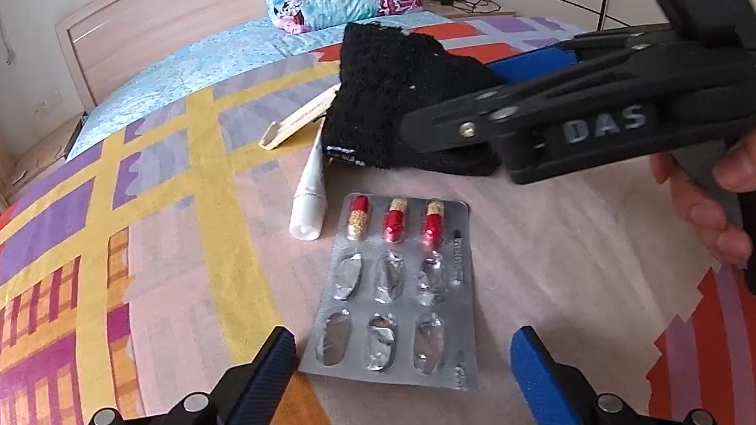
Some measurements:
the silver foil blister pack camera depth (metres) ... 0.136
estimated width of the silver foil blister pack (metres) ... 0.060
sensor-to-small white tube distance (metres) ... 0.149
point-to-point distance the pale flat stick at x=297, y=121–the patchwork blanket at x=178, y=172 (metres) ... 0.085
